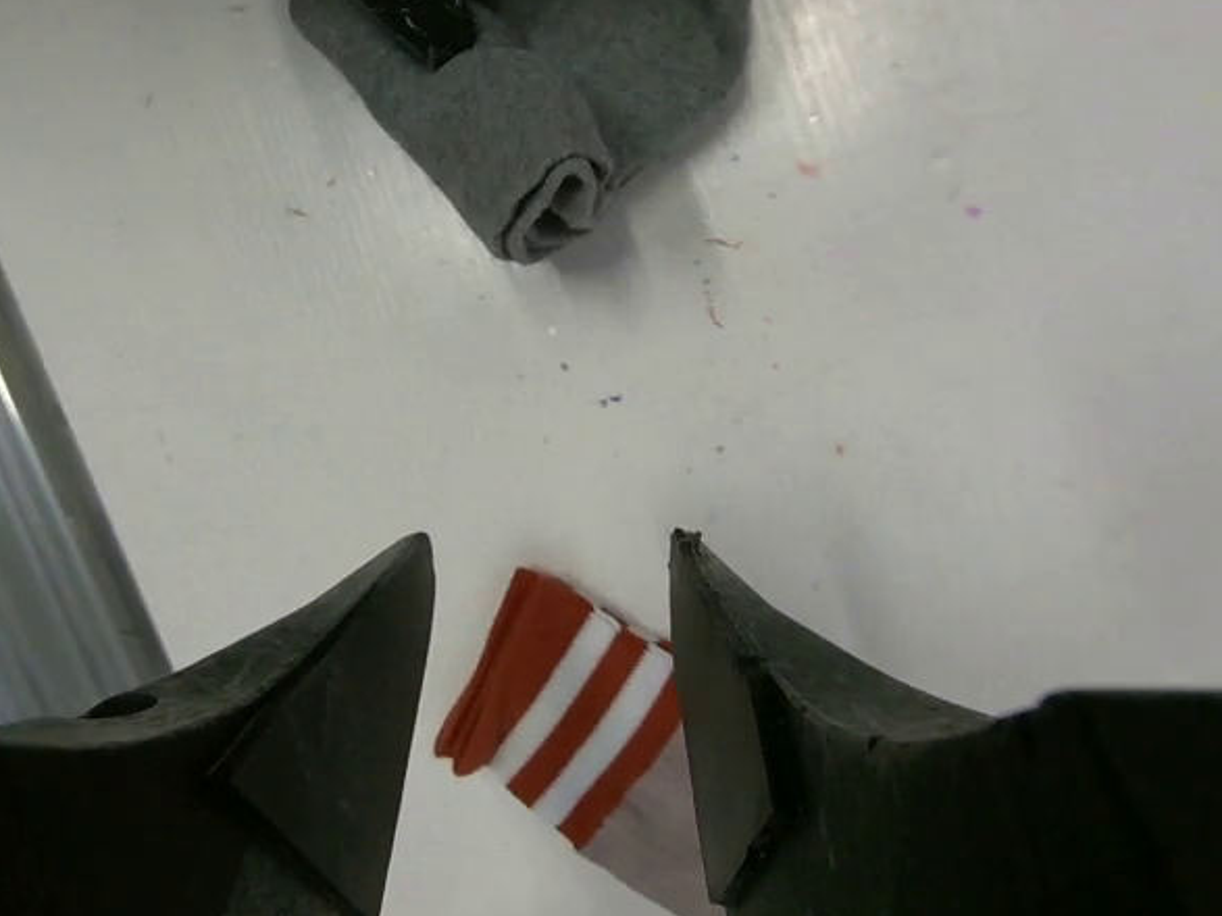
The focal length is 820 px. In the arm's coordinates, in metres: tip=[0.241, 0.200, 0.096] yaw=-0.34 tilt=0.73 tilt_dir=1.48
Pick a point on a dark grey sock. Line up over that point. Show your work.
Dark grey sock: at (598, 57)
Where the gripper would land: (629, 466)
Gap right in the image ≈ -0.008 m
Gap up in the image ≈ 0.109 m
Image right, in the arm's axes = (cos(yaw), sin(yaw)) = (cos(-0.34), sin(-0.34)) = (0.943, -0.333)
Image up, in the arm's axes = (-sin(yaw), cos(yaw)) = (0.333, 0.943)
Move = gap right * image right + gap up * image up = -0.008 * (0.943, -0.333) + 0.109 * (0.333, 0.943) = (0.029, 0.105) m
Target = tip + move = (0.241, 0.200) + (0.029, 0.105) = (0.270, 0.305) m
Distance to move = sqrt(0.029^2 + 0.105^2) = 0.109 m
Lined up before the move (within 0.02 m)? 0.109 >= 0.02, so no
